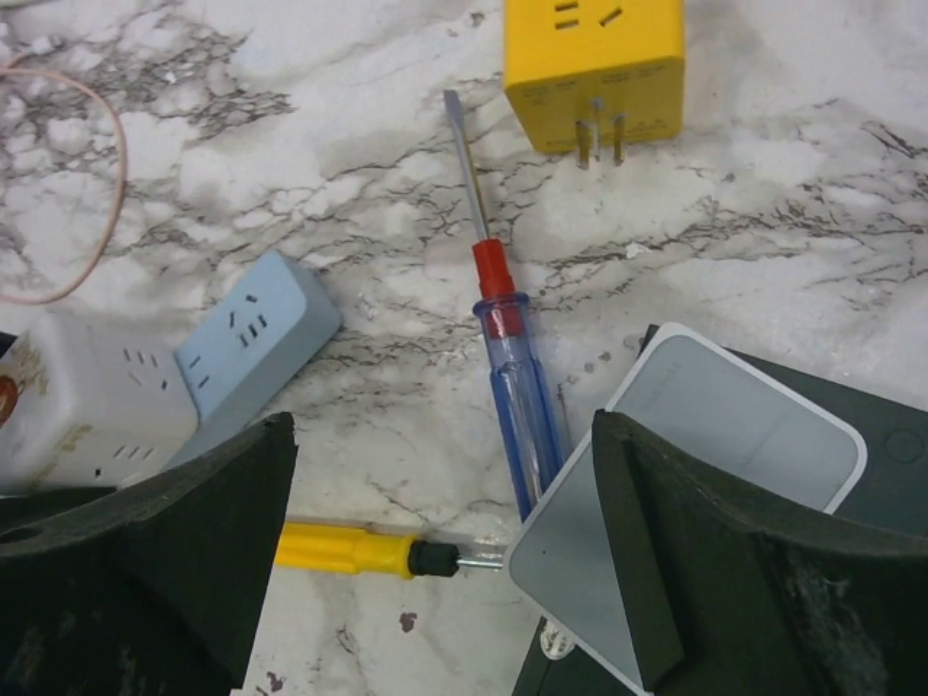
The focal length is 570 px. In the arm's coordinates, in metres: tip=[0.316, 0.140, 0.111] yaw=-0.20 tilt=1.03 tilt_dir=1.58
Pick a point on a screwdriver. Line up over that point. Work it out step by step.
Screwdriver: at (516, 376)
Spot straight below the gripper: (520, 426)
Offset right in the picture ≈ -0.001 m
Offset up in the picture ≈ 0.020 m
Picture right, in the arm's axes = (cos(yaw), sin(yaw)) = (cos(-0.20), sin(-0.20)) = (0.980, -0.199)
Picture up, in the arm's axes = (-sin(yaw), cos(yaw)) = (0.199, 0.980)
Move = offset right · picture right + offset up · picture up = -0.001 · (0.980, -0.199) + 0.020 · (0.199, 0.980) = (0.003, 0.020) m
Goal = tip + move = (0.316, 0.140) + (0.003, 0.020) = (0.319, 0.160) m
Distance to move = √(0.003² + 0.020²) = 0.02022 m
Lined up before the move (within 0.02 m)? 0.02022 ≥ 0.02, so no
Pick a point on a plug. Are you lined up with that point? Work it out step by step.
Plug: at (595, 65)
Spot straight below the gripper: (520, 426)
Offset right in the picture ≈ 0.039 m
Offset up in the picture ≈ 0.115 m
Picture right, in the arm's axes = (cos(yaw), sin(yaw)) = (cos(-0.20), sin(-0.20)) = (0.980, -0.199)
Picture up, in the arm's axes = (-sin(yaw), cos(yaw)) = (0.199, 0.980)
Move = offset right · picture right + offset up · picture up = 0.039 · (0.980, -0.199) + 0.115 · (0.199, 0.980) = (0.061, 0.105) m
Goal = tip + move = (0.316, 0.140) + (0.061, 0.105) = (0.377, 0.245) m
Distance to move = √(0.061² + 0.105²) = 0.121 m
Lined up (within 0.02 m)? 0.121 ≥ 0.02, so no
